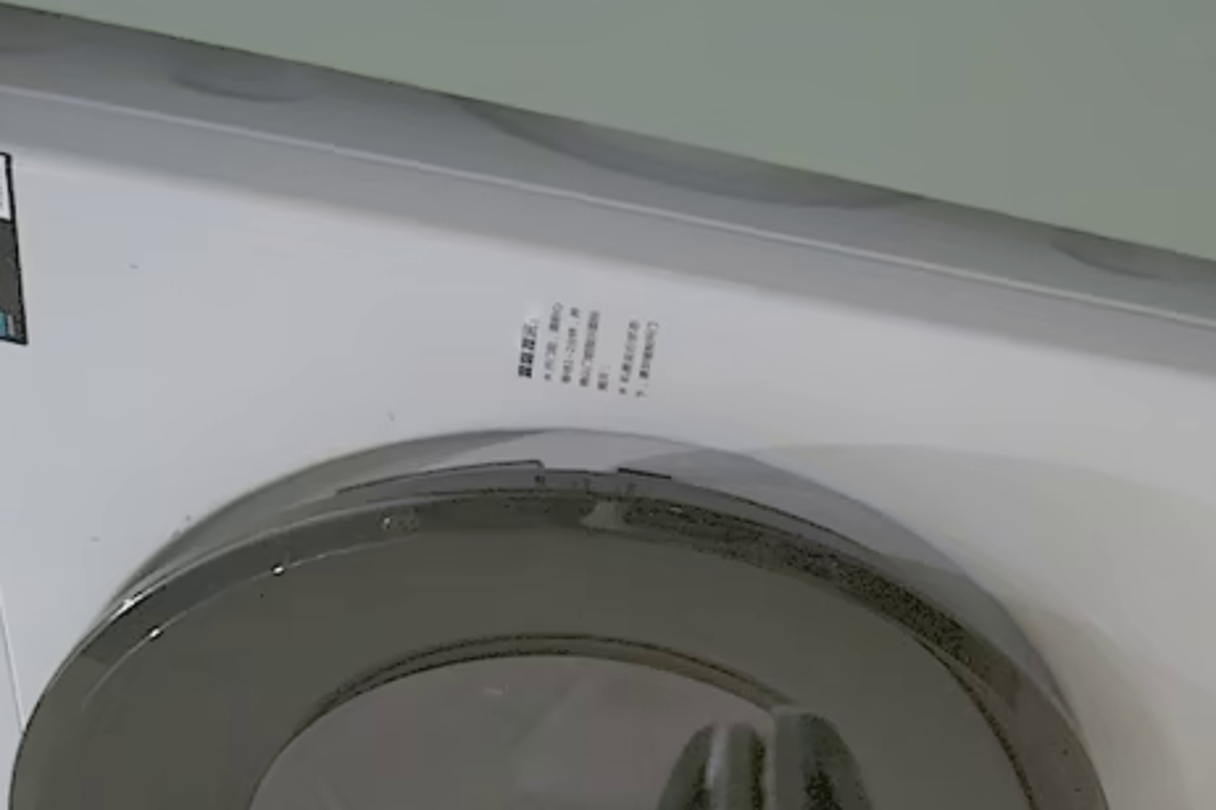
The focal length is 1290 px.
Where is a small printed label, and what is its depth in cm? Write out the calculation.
Pixel: (585, 353)
Endpoints: (519, 335), (656, 360)
Size in the image = √((656 − 519)² + (360 − 335)²) = 139 px
Real size ≈ 4.8 cm
Depth = focal length × real size / size in the image = 1290 × 4.8 / 139 = 44.5 cm
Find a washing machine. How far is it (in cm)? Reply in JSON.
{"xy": [327, 445], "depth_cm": 46.6}
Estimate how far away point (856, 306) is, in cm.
44.7
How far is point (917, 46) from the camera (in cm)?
40.1
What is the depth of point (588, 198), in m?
0.44
